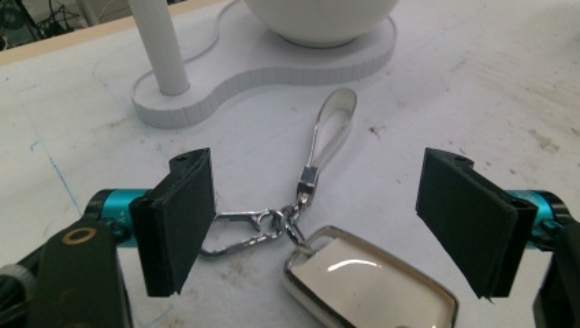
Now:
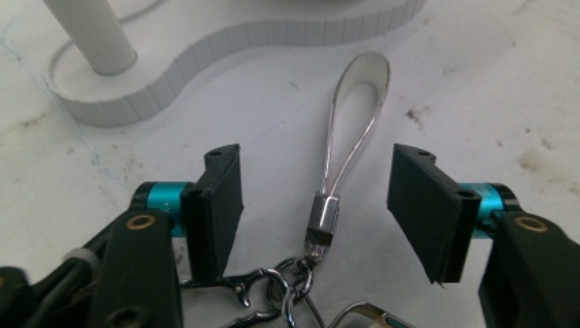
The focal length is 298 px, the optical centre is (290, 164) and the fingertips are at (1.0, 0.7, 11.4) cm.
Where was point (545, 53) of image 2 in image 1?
[468, 97]
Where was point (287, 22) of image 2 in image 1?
[291, 69]
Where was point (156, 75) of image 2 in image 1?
[203, 96]
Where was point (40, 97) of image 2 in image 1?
[120, 109]
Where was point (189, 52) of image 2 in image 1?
[224, 84]
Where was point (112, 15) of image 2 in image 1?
[180, 57]
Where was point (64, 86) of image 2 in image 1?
[143, 100]
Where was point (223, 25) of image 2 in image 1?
[248, 68]
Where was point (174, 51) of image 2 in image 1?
[214, 83]
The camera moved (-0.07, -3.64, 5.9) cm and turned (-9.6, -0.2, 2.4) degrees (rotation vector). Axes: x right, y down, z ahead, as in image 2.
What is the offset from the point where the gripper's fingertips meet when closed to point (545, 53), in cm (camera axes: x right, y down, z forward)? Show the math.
In image 1: (468, 97)
Lens distortion: small
With the camera's turn undone = (468, 97) rotated by (9.6, 0.2, -2.4) degrees = (475, 34)
Parallax in x = 475 - 545 = -70 px
Pixels from centre = 475 - 290 = 185 px
Depth = (focal length * move right - pixels from centre * move ahead) / parallax = (298 * (-0.07) - 185 * 5.9) / (-70) = (-20.86 - 1091.5) / (-70) = -1112.36 / (-70) = 15.9 cm
Right of the camera = (x - centre x) * depth / focal length = (545 - 290) * 15.9 / 298 = 13.6 cm
Down from the camera = (y - centre y) * depth / focal length = (53 - 164) * 15.9 / 298 = -5.9 cm
Offset = (right, down, depth) - fingertips = (13.6, -5.9, 15.9) - (1.0, 0.7, 11.4) = (12.6, -6.6, 4.5) cm
If I closed now, would that point be between the fingertips? no
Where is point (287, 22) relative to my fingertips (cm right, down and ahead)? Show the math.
In image 1: (291, 69)
Lens distortion: small, but the shift is too small to rely on once the turn is undone
Depth by eye ≈ 15.5 cm
Right of the camera = (x - centre x) * depth / focal length = (287 - 290) * 15.5 / 298 = -0.2 cm
Down from the camera = (y - centre y) * depth / focal length = (22 - 164) * 15.5 / 298 = -7.4 cm
Offset = (right, down, depth) - fingertips = (-0.2, -7.4, 15.5) - (1.0, 0.7, 11.4) = (-1.2, -8.1, 4.1) cm
If I closed now, would that point be between the fingertips? no
